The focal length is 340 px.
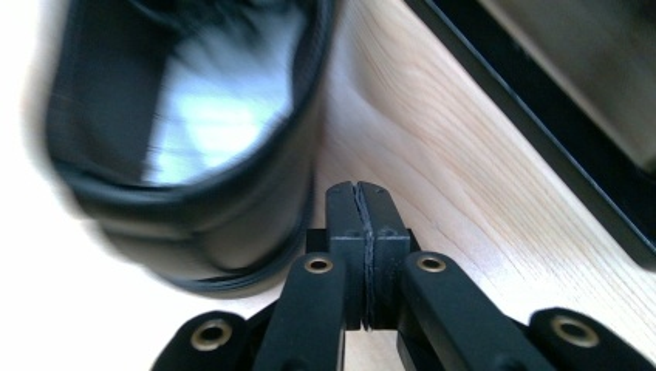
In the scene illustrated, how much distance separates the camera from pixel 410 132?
187mm

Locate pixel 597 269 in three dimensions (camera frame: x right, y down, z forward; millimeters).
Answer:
(137, 43, 169)

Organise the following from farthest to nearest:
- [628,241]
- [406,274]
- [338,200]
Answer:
[628,241]
[338,200]
[406,274]

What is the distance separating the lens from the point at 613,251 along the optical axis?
0.172 m

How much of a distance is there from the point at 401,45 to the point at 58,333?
232 mm

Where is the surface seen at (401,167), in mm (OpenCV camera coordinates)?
(40, -9, 181)

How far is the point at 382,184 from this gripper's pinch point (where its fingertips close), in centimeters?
6.9

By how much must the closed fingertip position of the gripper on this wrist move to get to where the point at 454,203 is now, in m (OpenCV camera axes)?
(0.057, 0.003, 0.064)

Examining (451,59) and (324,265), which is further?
(451,59)

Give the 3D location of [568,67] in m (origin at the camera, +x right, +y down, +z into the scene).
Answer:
(0.140, -0.068, 0.193)

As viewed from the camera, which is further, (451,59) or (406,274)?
(451,59)

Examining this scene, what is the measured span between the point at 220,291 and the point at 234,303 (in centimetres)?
1.2

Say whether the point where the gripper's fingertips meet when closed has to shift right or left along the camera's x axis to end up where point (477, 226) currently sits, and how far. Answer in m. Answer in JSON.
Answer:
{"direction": "right", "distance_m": 0.068}

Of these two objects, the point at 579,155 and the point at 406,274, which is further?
the point at 579,155

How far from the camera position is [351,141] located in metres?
0.184

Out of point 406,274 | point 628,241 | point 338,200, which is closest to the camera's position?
point 406,274

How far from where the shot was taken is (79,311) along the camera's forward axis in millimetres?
153

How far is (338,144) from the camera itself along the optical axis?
184mm

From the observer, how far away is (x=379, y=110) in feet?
0.626

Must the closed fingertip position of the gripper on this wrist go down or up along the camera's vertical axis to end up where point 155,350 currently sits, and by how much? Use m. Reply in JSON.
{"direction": "down", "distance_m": 0.067}

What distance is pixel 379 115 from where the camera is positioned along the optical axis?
0.623ft

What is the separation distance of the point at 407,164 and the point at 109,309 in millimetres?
162

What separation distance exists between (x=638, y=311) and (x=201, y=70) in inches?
10.11

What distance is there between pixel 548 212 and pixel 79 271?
0.237m

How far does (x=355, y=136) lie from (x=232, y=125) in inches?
2.60

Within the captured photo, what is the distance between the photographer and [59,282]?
0.514 ft

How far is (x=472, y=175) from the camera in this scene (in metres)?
0.181
